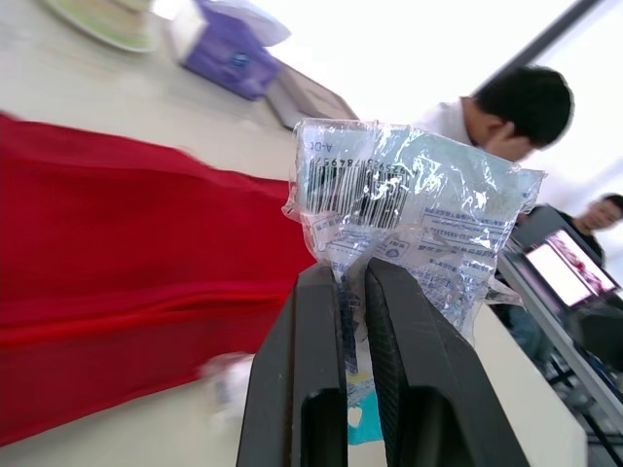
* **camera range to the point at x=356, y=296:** 100 millimetres
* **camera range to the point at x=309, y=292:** 84 millimetres
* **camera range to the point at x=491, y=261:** 101 millimetres
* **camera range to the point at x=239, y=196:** 331 millimetres
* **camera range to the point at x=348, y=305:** 99 millimetres
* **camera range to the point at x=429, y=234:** 98 millimetres
